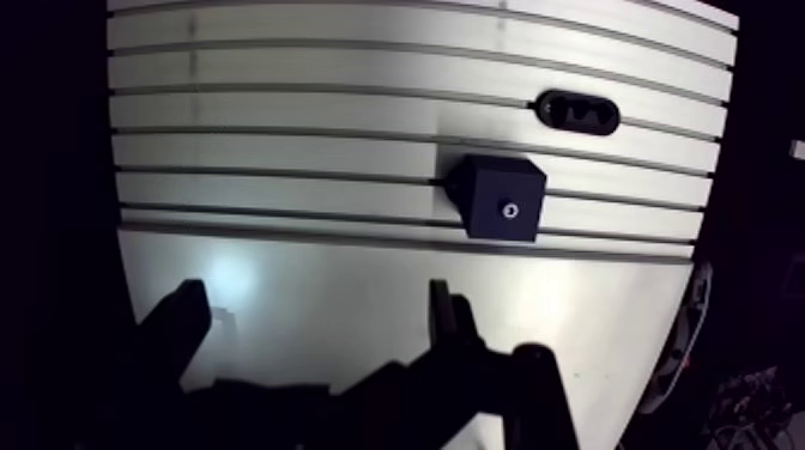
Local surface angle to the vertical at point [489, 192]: 88°
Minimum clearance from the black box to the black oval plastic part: 4.5 centimeters
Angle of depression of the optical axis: 70°
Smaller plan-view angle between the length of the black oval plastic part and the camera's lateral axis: 5°
